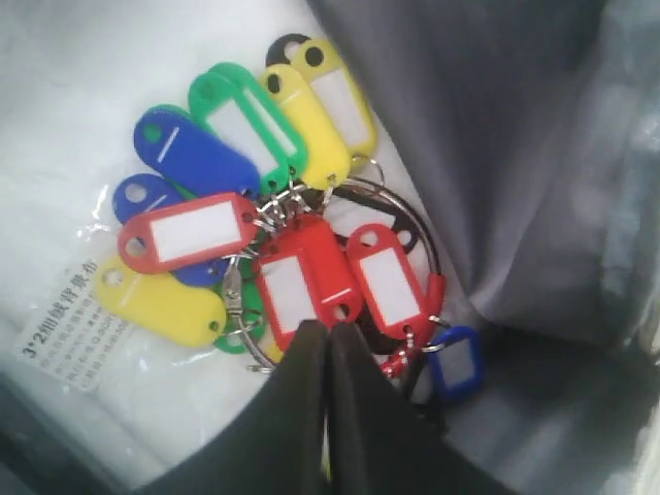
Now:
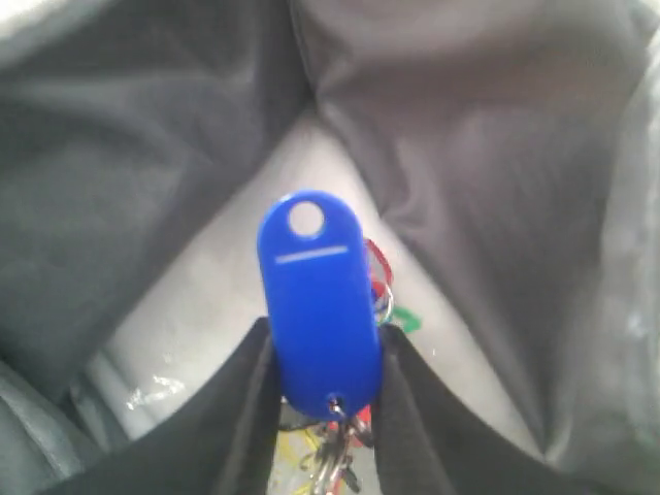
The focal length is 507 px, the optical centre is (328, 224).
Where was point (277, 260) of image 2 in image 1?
moved
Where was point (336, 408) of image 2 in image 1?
moved
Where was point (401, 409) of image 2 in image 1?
on the gripper
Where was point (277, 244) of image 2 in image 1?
moved
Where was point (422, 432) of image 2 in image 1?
on the gripper
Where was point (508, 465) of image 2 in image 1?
on the gripper
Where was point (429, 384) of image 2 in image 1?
on the gripper
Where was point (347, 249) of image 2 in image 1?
moved
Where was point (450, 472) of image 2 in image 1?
on the gripper
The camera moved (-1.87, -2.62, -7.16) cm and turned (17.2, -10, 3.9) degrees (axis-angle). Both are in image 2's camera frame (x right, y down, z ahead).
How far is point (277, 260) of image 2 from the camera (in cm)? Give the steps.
Same point in image 1: it moved, so can't triangulate
Depth ≈ 10.1 cm
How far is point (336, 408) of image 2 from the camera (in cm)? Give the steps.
Same point in image 1: it moved, so can't triangulate
Depth ≈ 10.7 cm
